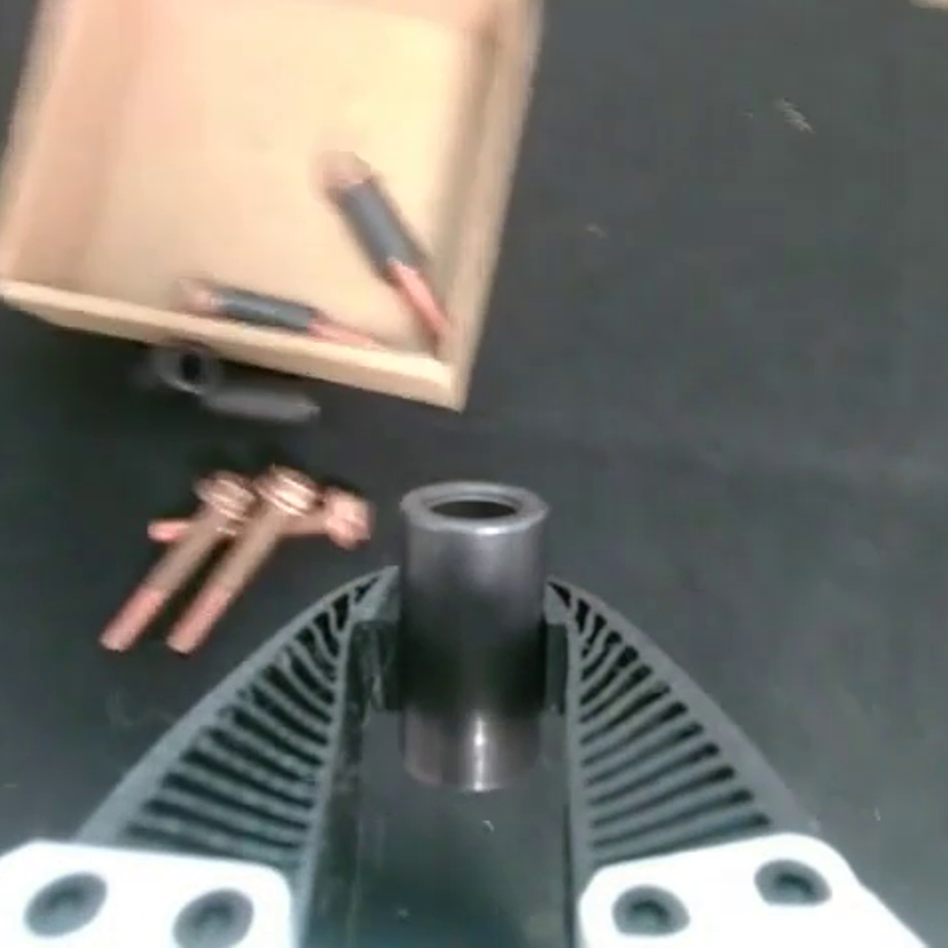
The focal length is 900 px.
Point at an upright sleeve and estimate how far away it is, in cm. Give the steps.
Position in the image: (473, 540)
Edges: (471, 789), (475, 483)
Span in the image = √((475 − 471)² + (789 − 483)²) = 306 px
Actual span ≈ 4.2 cm
Distance from the camera = focal length × actual span / span in the image = 900 × 4.2 / 306 = 12.4 cm
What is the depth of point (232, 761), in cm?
9.3
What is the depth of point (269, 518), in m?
0.314
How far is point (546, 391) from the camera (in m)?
0.329
